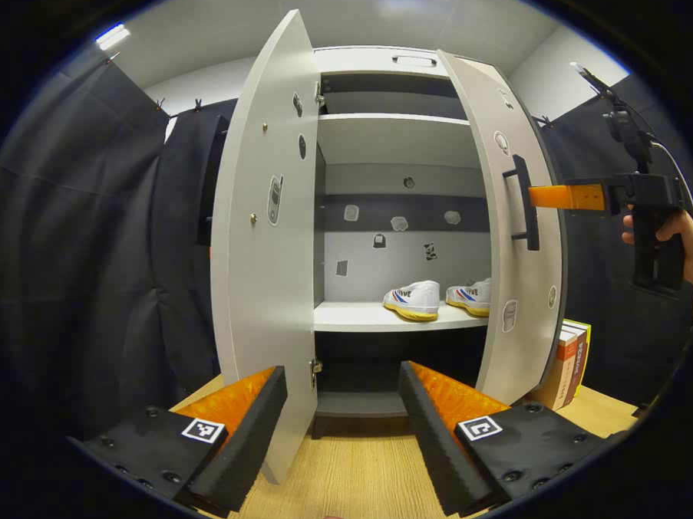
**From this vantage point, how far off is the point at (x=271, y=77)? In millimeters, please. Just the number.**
182

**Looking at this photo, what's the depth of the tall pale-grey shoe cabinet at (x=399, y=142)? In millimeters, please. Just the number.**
533

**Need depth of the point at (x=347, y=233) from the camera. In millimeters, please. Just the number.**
683

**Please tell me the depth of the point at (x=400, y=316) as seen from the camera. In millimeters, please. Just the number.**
461

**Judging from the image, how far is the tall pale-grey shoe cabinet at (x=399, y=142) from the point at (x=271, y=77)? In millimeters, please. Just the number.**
423

